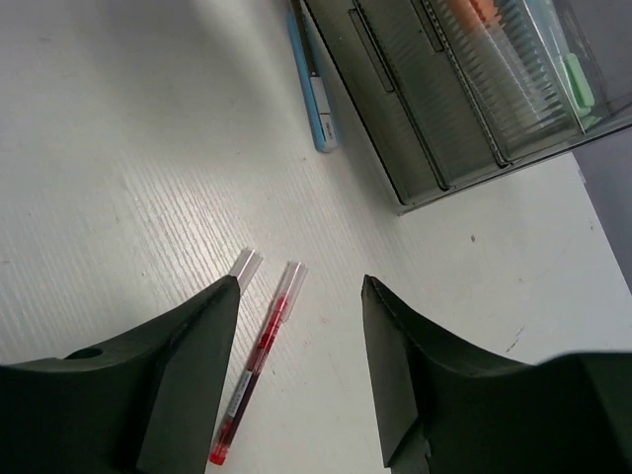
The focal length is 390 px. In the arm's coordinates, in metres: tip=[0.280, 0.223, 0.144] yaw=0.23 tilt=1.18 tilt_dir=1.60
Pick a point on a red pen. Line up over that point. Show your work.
Red pen: at (294, 272)
Going straight down, the gripper lands at: (223, 308)
Offset right in the picture ≈ 0.051 m
Offset up in the picture ≈ 0.029 m
Picture right, in the arm's axes = (cos(yaw), sin(yaw)) = (cos(0.23), sin(0.23)) = (0.974, 0.228)
Picture up, in the arm's axes = (-sin(yaw), cos(yaw)) = (-0.228, 0.974)
Move = offset right × picture right + offset up × picture up = 0.051 × (0.974, 0.228) + 0.029 × (-0.228, 0.974) = (0.043, 0.040) m
New position = tip + move = (0.280, 0.223) + (0.043, 0.040) = (0.323, 0.263) m
Distance to move = √(0.043² + 0.040²) = 0.059 m
Lined up before the move (within 0.02 m)? 0.059 ≥ 0.02, so no
